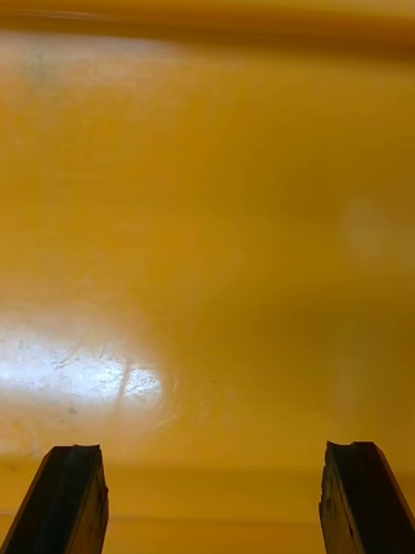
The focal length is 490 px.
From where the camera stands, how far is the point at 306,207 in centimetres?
21.4

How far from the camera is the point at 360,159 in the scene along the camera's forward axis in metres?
0.20

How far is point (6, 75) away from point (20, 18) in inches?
0.90

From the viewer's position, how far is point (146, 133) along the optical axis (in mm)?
200

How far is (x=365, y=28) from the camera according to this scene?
0.14 meters

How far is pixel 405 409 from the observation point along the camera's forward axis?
26.3 cm

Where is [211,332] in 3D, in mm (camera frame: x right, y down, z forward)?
(2, 26, 242)

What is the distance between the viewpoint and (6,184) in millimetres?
210

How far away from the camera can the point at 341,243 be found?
0.728 feet

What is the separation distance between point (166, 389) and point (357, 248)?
0.387 ft

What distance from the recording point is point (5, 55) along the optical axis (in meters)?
0.19

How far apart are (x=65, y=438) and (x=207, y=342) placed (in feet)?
0.32

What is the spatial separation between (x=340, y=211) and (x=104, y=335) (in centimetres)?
12.5

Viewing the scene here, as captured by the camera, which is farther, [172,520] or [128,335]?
[172,520]

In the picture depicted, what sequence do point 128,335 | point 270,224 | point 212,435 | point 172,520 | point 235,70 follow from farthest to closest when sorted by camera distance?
point 172,520 > point 212,435 > point 128,335 > point 270,224 > point 235,70

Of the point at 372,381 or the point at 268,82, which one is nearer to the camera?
the point at 268,82

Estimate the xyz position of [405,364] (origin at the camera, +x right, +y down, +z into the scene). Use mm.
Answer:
(100, 44, 251)

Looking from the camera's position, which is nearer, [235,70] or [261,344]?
[235,70]

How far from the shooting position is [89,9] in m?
0.15

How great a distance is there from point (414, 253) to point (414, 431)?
0.345 feet

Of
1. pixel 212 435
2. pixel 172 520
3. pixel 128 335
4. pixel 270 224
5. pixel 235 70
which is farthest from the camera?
pixel 172 520

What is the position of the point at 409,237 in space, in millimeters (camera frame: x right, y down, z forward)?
(91, -18, 220)

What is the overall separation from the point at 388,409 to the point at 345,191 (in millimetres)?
123
